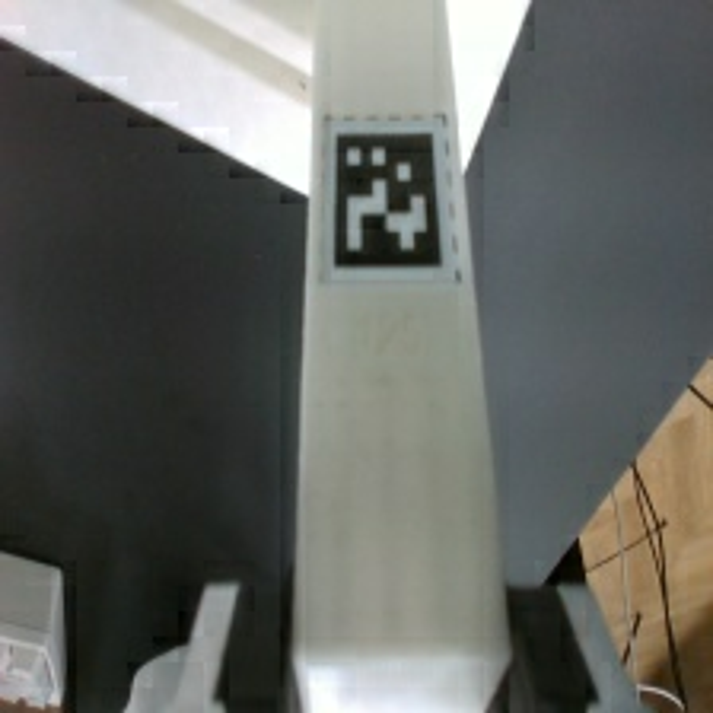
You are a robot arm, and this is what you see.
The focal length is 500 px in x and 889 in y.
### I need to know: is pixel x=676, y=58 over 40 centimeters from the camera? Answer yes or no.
no

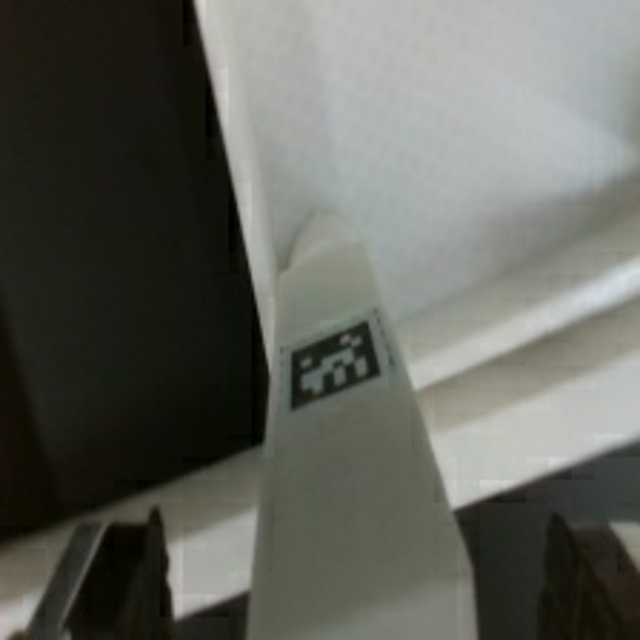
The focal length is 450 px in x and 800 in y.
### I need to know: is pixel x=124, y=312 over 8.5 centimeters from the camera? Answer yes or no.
yes

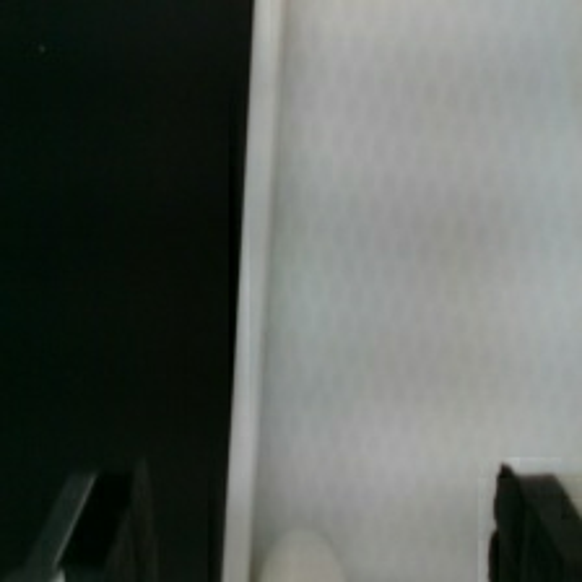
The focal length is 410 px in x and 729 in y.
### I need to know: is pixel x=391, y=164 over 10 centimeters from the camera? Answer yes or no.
yes

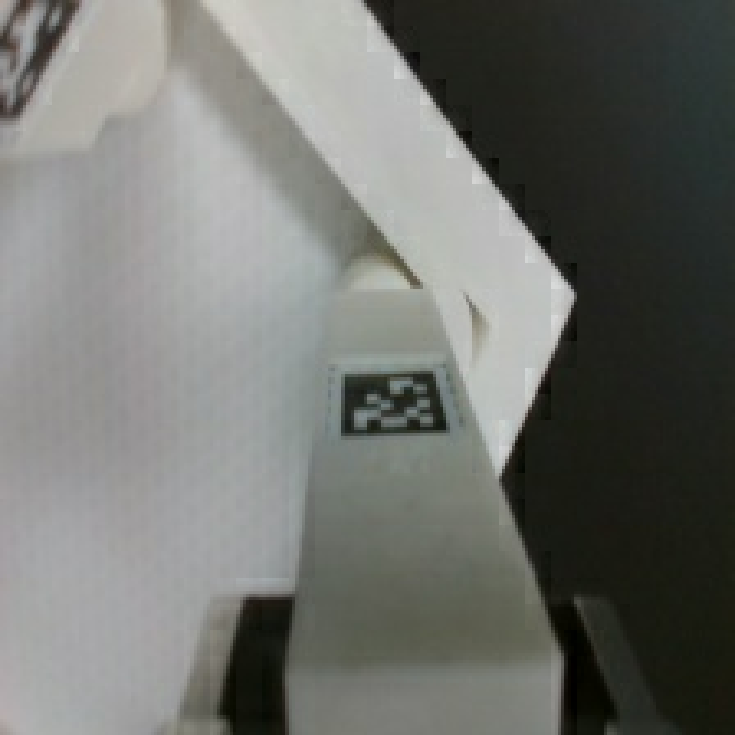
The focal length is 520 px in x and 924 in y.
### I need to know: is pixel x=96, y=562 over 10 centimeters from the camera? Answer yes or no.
yes

